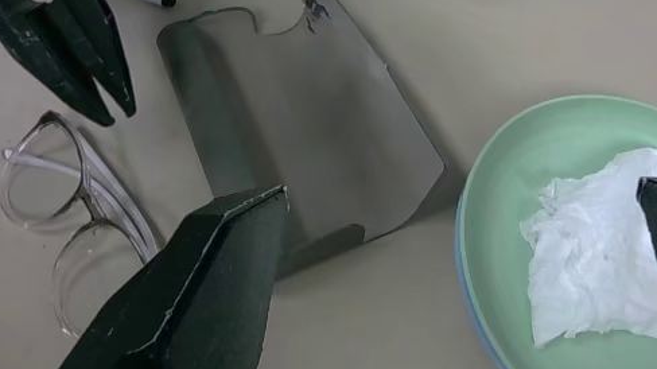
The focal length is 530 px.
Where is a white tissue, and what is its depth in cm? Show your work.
Pixel: (595, 279)
Endpoints: (601, 170), (613, 329)
Apparent size = sqrt((613 - 601)**2 + (329 - 170)**2) = 159 px
True size ~ 8.5 cm
Distance = focal length * true size / apparent size = 530 * 8.5 / 159 = 28.3 cm
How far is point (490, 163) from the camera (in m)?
0.28
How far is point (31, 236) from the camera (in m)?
0.24
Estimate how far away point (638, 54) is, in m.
0.39
